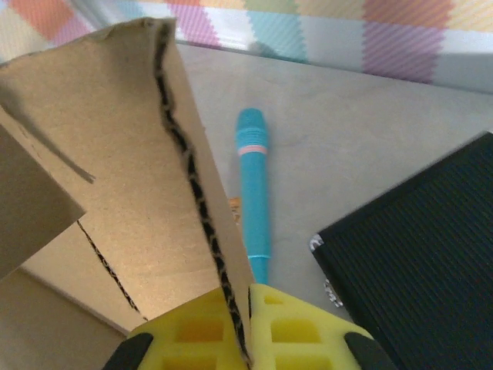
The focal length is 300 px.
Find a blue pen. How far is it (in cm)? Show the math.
Location: (252, 139)
Edges: (241, 196), (267, 195)
Size in the image = √((267 − 241)² + (196 − 195)²) = 26 px
Physical size ≈ 3.2 cm
Distance from the camera = focal length × physical size ÷ size in the image = 300 × 3.2 ÷ 26 = 36.9 cm
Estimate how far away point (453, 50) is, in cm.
33.1
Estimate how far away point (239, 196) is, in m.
0.41
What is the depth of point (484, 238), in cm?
23.8
